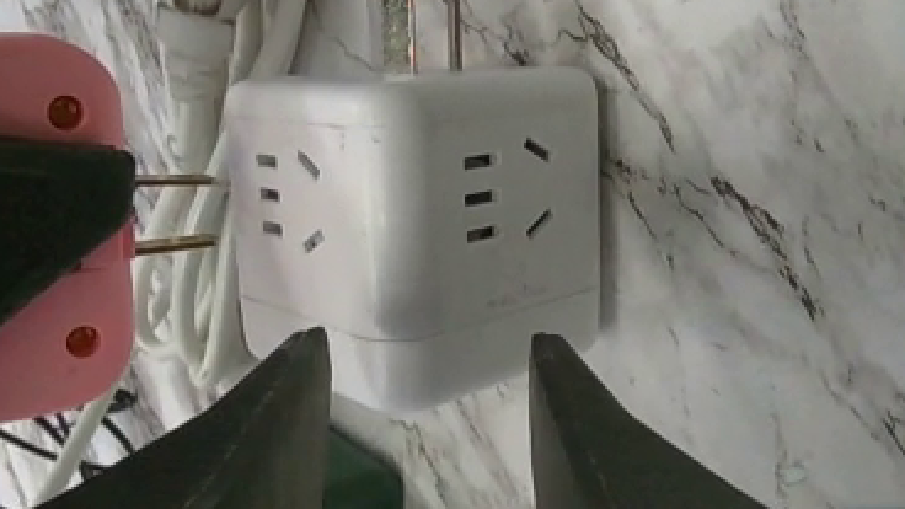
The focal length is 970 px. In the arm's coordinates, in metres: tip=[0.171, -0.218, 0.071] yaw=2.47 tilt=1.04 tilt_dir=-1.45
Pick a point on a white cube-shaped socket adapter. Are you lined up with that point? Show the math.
White cube-shaped socket adapter: pixel (419, 217)
Going straight down, the gripper lands at: (672, 290)
Offset right in the image ≈ -0.013 m
Offset up in the image ≈ 0.019 m
Image right, in the arm's axes = (cos(yaw), sin(yaw)) = (cos(2.47), sin(2.47)) = (-0.783, 0.622)
Image up, in the arm's axes = (-sin(yaw), cos(yaw)) = (-0.622, -0.783)
Move = offset right × image right + offset up × image up = -0.013 × (-0.783, 0.622) + 0.019 × (-0.622, -0.783) = (-0.002, -0.023) m
Target = tip + move = (0.171, -0.218) + (-0.002, -0.023) = (0.169, -0.241) m
Length of the move = √((-0.002)² + (-0.023)²) = 0.023 m
Lined up (within 0.02 m)? 0.023 ≥ 0.02, so no
